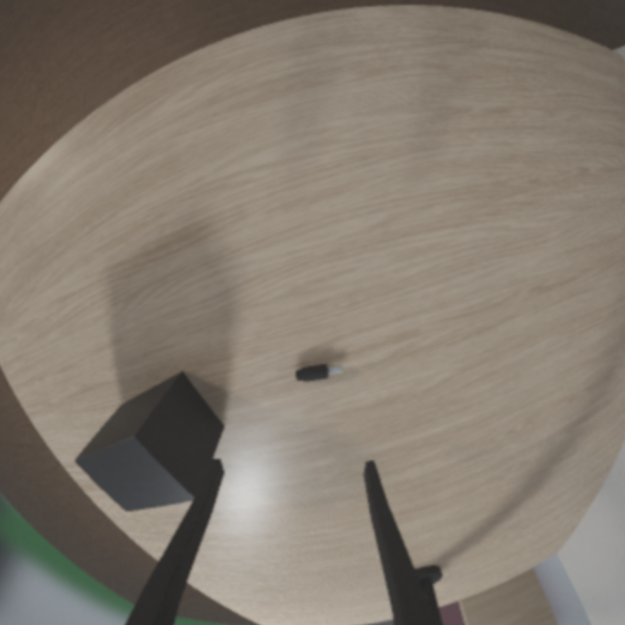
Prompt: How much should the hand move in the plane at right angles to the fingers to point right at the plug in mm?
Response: Right: 12mm, then up: 6mm.

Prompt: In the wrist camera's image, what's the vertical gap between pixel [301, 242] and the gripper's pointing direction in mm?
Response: Up: 95mm.

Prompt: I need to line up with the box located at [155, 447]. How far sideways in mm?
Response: Left: 84mm.

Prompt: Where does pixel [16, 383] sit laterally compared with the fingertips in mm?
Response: Left: 354mm.

